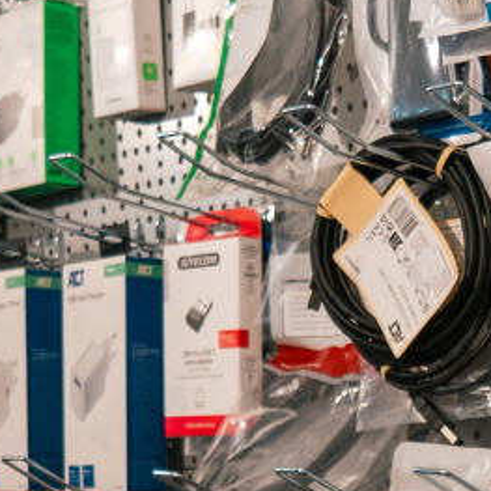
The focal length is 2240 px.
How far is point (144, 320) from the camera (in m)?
1.56
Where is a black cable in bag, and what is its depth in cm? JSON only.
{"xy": [471, 299], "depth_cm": 129.4}
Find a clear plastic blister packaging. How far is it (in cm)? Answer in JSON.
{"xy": [284, 25], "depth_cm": 145.3}
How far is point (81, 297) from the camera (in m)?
1.59
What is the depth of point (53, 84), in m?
1.65
